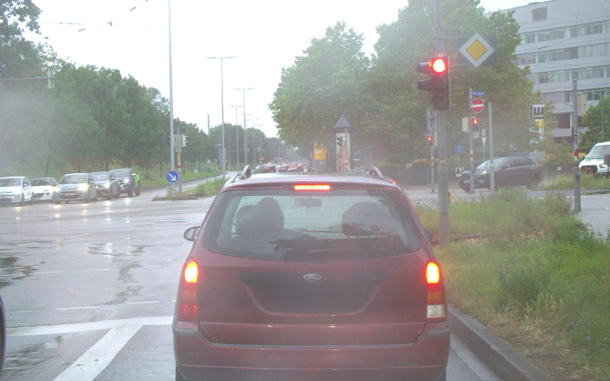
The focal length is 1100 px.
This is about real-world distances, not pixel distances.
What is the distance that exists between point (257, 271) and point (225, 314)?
304 mm

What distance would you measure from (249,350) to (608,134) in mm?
2692

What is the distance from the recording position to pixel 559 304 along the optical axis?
9658mm

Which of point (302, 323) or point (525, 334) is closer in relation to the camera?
point (302, 323)

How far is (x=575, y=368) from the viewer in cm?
757

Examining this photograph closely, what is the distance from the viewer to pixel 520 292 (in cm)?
973

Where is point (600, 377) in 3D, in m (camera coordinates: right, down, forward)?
(1.94, 1.22, 7.24)

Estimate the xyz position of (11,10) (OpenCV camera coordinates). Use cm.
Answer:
(-1714, -1048, 6445)

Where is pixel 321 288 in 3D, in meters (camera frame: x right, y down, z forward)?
(0.09, 0.54, 6.10)

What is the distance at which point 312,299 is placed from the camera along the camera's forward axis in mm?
6070

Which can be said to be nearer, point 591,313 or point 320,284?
point 320,284

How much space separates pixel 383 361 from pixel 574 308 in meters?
3.34

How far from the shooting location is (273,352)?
241 inches

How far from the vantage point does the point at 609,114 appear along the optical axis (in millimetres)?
7120

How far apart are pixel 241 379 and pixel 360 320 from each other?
2.40 ft

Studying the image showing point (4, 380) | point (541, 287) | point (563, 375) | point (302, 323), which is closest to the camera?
point (302, 323)

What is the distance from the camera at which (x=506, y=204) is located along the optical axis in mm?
22325

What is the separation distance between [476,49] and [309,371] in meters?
11.3

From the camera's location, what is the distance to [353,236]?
6.13 m

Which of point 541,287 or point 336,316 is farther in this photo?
point 541,287

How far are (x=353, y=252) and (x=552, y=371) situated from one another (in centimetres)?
231

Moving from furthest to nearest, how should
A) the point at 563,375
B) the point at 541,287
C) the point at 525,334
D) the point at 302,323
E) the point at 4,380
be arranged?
the point at 541,287 > the point at 525,334 > the point at 563,375 > the point at 4,380 > the point at 302,323

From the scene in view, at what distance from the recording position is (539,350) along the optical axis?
27.8ft
